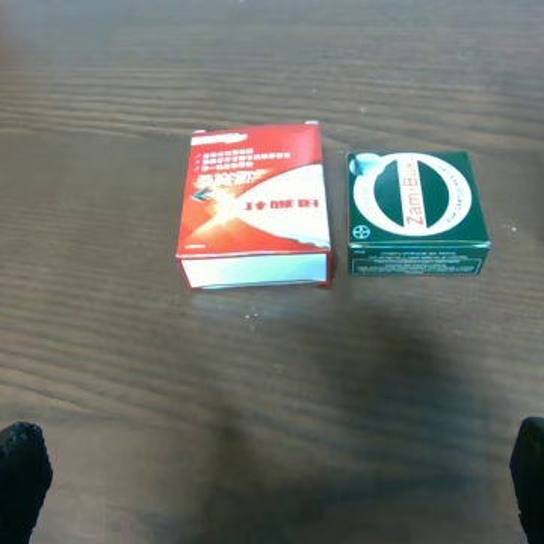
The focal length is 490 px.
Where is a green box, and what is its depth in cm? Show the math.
Location: (417, 225)
Opposite edges: (350, 214), (482, 212)
Apparent size = sqrt((482 - 350)^2 + (214 - 212)^2) = 132 px
True size: about 6.0 cm
Depth = focal length * true size / apparent size = 490 * 6.0 / 132 = 22.3 cm
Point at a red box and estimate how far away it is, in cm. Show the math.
Location: (256, 241)
Opposite edges: (181, 212), (325, 202)
Apparent size = sqrt((325 - 181)^2 + (212 - 202)^2) = 144 px
True size: about 7.0 cm
Depth = focal length * true size / apparent size = 490 * 7.0 / 144 = 23.8 cm
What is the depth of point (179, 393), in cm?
21.8
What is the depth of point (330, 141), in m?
0.302
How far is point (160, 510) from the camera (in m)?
0.191
